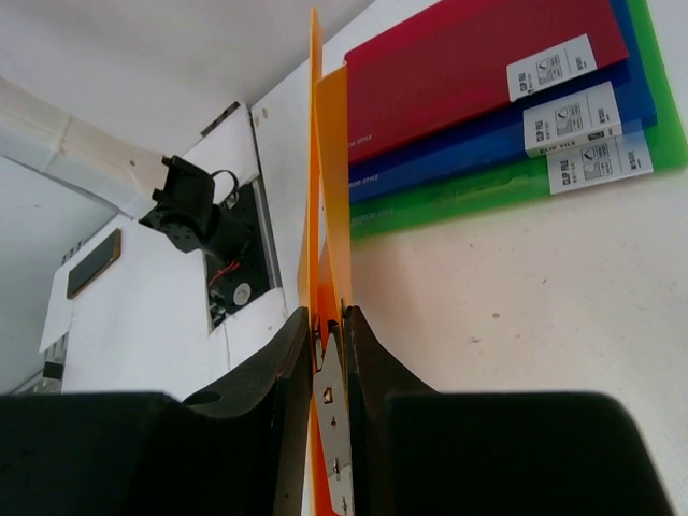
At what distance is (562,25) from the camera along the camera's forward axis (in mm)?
398

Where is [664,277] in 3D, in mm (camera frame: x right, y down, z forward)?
(221, 12, 291)

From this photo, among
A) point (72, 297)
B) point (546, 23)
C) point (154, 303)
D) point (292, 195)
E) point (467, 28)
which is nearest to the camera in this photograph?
point (546, 23)

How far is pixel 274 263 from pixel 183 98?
0.375m

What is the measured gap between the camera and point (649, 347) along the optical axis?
28.0cm

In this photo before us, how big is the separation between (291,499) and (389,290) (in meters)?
0.338

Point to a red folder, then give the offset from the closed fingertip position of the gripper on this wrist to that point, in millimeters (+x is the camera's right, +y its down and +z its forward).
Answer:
(473,75), offset (137, -210, 286)

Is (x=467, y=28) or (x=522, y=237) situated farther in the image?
(x=467, y=28)

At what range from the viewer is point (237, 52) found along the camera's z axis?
0.669 metres

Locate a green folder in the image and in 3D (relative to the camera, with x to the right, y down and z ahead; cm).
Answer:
[516,183], at (15.2, -6.9, 37.7)

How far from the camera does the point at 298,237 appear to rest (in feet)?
1.731

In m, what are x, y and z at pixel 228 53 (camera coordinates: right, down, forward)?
(-0.186, -0.329, 0.667)

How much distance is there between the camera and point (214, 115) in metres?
0.746

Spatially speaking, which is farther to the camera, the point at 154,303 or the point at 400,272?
the point at 154,303

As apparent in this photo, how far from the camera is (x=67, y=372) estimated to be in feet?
2.437

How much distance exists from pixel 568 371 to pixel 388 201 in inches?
9.42

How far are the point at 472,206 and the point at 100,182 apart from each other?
0.364 meters

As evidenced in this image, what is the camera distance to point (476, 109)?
0.408 m

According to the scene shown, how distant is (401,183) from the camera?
0.443 meters

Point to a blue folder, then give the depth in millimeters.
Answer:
(484, 140), 401 millimeters
